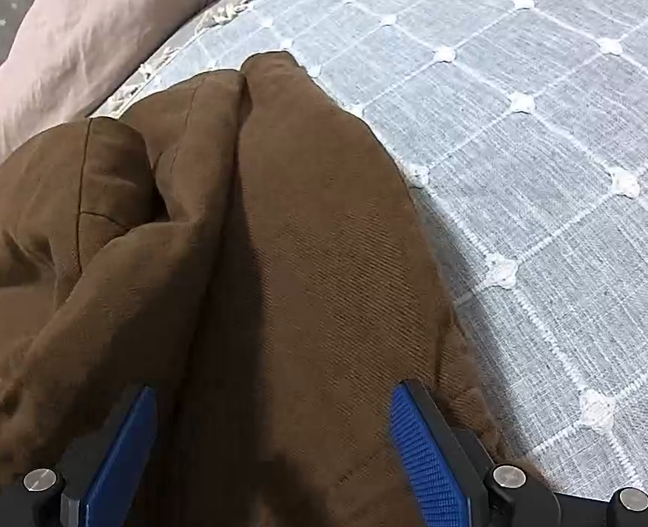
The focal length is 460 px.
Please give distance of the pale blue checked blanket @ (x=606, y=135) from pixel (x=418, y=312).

About 12.9 cm.

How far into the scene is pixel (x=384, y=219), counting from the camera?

About 16.1 cm.

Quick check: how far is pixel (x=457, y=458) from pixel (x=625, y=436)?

About 9.2 cm.

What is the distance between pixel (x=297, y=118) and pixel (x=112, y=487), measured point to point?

About 17.8 cm.

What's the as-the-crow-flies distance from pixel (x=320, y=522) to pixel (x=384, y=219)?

About 10.6 cm.

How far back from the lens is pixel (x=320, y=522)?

About 13.2 cm.

